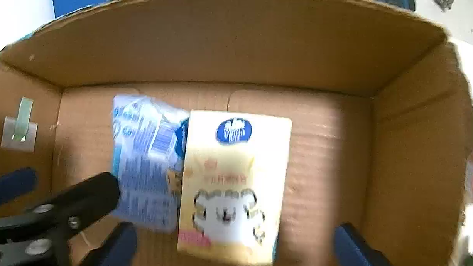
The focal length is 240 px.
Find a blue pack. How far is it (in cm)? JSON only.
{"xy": [146, 165], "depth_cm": 15.9}
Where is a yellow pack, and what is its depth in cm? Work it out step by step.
Location: (232, 188)
Opposite edges: (182, 183), (283, 194)
Apparent size = √((283 − 182)² + (194 − 183)²) = 102 px
True size ≈ 6.1 cm
Depth = focal length × true size ÷ apparent size = 240 × 6.1 ÷ 102 = 14.4 cm
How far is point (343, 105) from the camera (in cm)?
17.2
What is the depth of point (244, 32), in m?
0.114
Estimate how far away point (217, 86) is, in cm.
18.7
